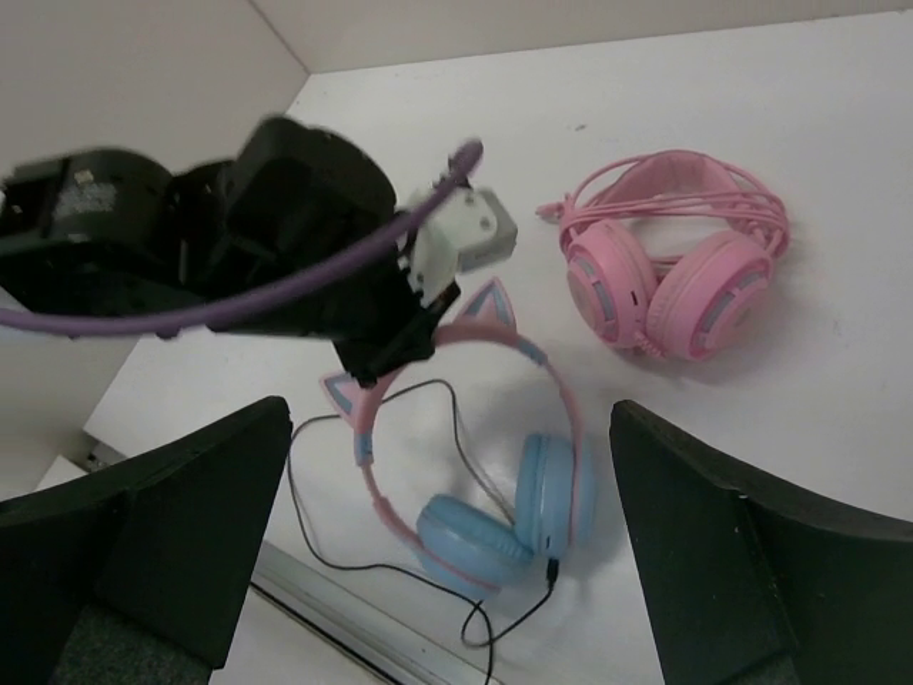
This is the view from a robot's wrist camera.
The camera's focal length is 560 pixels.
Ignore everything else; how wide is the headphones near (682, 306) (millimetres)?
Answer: 181 millimetres
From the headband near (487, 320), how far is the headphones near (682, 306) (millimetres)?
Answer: 148 millimetres
